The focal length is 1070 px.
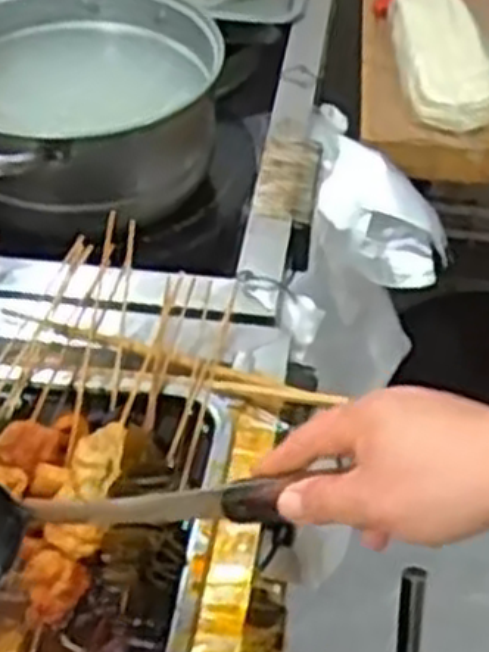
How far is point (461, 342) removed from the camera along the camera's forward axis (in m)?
2.149

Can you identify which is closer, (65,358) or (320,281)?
(65,358)

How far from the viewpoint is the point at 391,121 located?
1.241 metres

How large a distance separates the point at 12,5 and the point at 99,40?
0.290 feet

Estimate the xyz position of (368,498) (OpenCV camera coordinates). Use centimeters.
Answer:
(5.8, 7.9, 49.2)

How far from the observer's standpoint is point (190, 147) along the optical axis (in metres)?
1.040

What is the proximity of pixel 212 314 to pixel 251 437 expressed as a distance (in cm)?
13.3

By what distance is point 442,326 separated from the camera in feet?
7.038

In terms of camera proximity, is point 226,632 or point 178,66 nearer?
point 226,632

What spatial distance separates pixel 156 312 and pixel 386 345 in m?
0.556

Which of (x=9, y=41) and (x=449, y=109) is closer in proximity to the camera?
(x=9, y=41)

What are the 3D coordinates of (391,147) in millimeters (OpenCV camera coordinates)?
(166, -202, 1196)

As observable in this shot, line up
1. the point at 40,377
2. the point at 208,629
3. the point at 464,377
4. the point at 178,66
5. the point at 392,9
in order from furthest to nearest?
1. the point at 464,377
2. the point at 392,9
3. the point at 178,66
4. the point at 40,377
5. the point at 208,629

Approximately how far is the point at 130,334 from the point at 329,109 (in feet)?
1.419

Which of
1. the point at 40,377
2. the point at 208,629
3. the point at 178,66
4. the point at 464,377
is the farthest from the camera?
the point at 464,377

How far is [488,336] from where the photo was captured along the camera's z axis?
2.153 metres

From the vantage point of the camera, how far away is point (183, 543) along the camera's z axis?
2.287 ft

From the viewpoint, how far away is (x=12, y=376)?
0.811 m

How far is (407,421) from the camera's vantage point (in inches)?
19.53

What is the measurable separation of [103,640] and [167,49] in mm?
620

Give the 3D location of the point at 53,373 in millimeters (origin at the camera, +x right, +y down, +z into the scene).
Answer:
(-141, 35, 811)

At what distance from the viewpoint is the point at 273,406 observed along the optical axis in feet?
2.597

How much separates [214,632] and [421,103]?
71.2 centimetres
